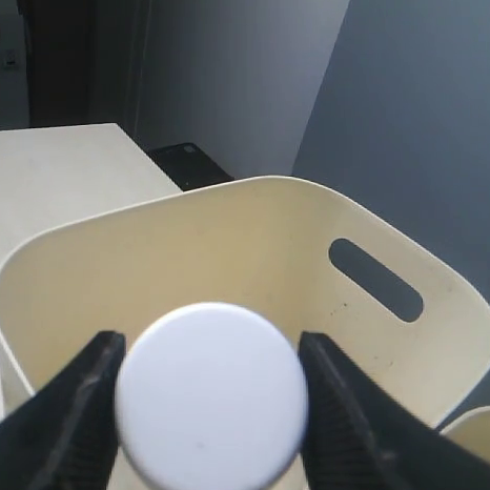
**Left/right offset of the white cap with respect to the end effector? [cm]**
Left by 0.1 cm

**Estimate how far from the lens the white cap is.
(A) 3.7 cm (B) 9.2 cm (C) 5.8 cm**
B

